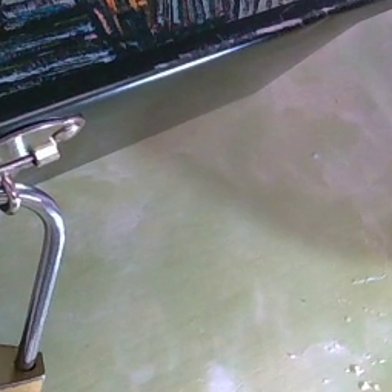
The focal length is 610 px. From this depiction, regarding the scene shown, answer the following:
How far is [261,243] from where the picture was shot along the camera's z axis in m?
0.203

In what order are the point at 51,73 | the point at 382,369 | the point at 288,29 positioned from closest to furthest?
1. the point at 51,73
2. the point at 288,29
3. the point at 382,369

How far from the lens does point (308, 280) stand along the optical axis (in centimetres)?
20.8

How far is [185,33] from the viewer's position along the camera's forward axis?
0.336 feet

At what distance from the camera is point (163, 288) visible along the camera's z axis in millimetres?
183

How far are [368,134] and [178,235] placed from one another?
9.3 centimetres

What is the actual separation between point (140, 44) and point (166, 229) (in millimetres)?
96

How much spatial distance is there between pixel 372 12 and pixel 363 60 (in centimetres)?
10.5

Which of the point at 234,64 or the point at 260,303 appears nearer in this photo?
the point at 234,64

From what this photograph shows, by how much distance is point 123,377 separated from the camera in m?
0.172

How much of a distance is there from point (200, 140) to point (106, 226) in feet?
0.146

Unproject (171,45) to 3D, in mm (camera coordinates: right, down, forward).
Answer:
(-4, -25, 101)

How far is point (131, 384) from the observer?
0.173 metres

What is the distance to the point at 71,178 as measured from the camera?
177 millimetres

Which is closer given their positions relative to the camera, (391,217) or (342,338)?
(342,338)

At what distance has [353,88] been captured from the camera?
23.7cm

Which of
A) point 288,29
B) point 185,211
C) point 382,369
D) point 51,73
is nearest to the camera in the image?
point 51,73

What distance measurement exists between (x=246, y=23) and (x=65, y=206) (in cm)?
8.8

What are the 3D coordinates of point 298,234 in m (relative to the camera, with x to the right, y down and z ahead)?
(0.036, 0.013, 0.210)

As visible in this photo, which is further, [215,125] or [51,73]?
[215,125]

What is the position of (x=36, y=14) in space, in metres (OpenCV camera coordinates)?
(-0.024, -0.028, 0.091)

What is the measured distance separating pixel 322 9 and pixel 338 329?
4.91 inches

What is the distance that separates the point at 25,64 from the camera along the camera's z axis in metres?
0.088
